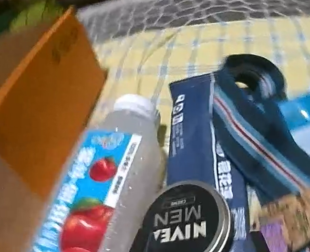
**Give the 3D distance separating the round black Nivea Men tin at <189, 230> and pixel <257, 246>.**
about 6.3 centimeters

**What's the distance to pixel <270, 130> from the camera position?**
about 16.2 centimeters

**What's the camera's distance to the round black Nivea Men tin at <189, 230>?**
about 15.2 centimeters

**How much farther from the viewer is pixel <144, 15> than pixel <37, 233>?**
about 28.2 centimeters

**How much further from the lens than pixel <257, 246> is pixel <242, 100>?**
about 8.0 centimeters

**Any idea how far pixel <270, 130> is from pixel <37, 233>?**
about 15.2 centimeters

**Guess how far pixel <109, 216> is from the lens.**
about 15.6 centimeters

